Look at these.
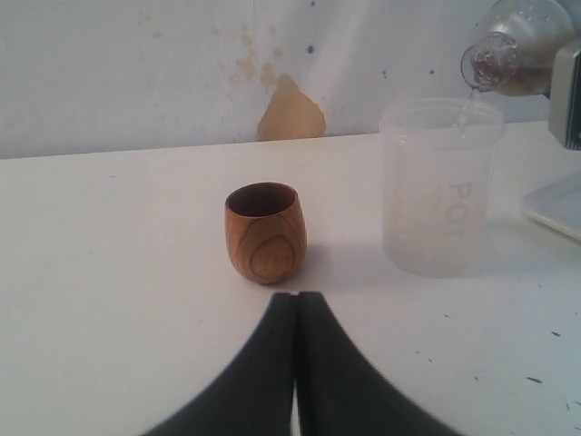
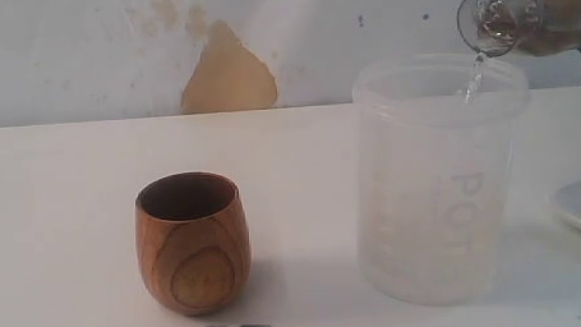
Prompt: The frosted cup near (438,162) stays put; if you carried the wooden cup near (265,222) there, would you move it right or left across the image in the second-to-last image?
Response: Right.

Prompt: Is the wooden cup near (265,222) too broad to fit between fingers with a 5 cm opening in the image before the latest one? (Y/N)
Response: Y.

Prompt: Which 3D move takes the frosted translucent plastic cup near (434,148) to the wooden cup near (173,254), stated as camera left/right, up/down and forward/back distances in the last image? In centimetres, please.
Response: Left 14.8 cm, down 6.2 cm, forward 2.7 cm.

